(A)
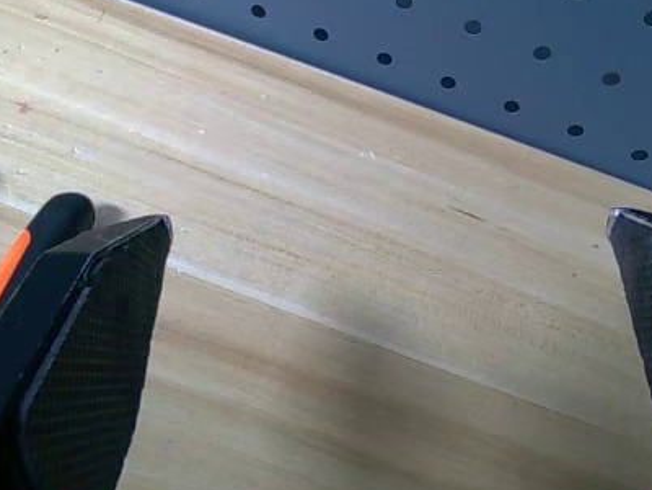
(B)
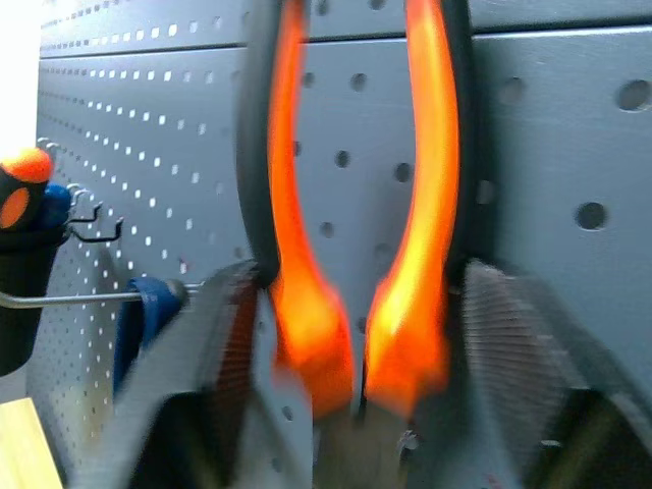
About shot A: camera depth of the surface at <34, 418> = 2.4 inches
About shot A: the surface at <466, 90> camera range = 9.4 inches
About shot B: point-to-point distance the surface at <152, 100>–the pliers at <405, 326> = 8.8 inches
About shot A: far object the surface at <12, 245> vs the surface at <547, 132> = the surface at <547, 132>
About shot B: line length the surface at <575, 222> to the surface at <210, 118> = 6.5 inches
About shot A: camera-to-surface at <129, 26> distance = 9.1 inches
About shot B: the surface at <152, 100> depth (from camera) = 9.5 inches
